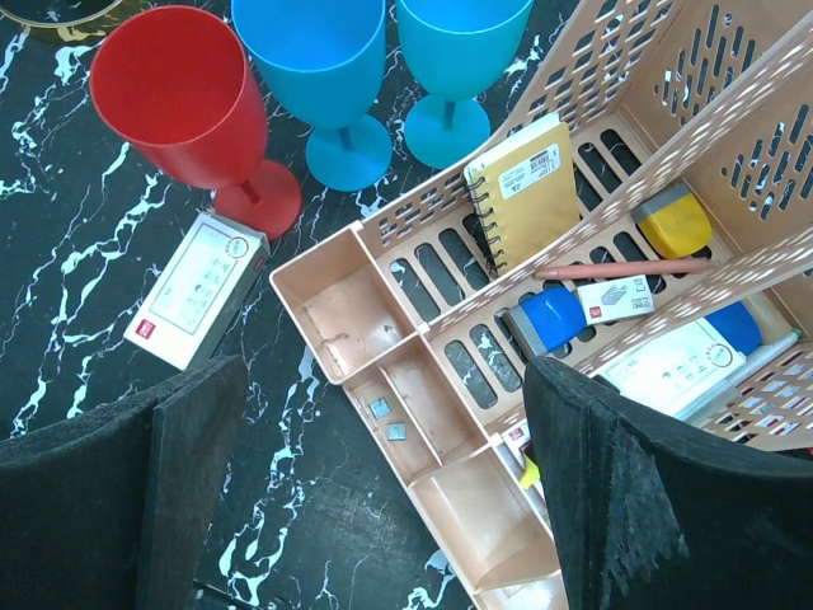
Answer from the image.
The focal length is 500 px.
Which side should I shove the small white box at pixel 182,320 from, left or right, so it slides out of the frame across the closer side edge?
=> Right.
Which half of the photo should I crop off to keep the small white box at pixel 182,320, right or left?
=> Right.
